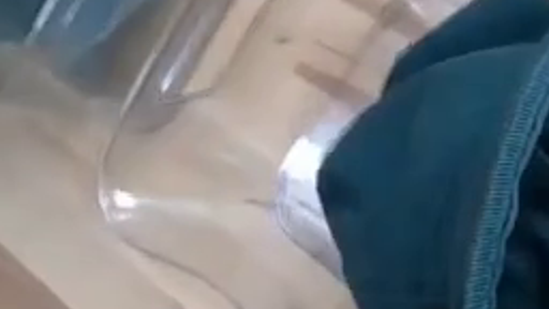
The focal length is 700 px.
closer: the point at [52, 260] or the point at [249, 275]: the point at [249, 275]
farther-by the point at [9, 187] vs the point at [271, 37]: 3 in
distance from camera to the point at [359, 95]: 14 in
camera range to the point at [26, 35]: 15 in
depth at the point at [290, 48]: 14 in
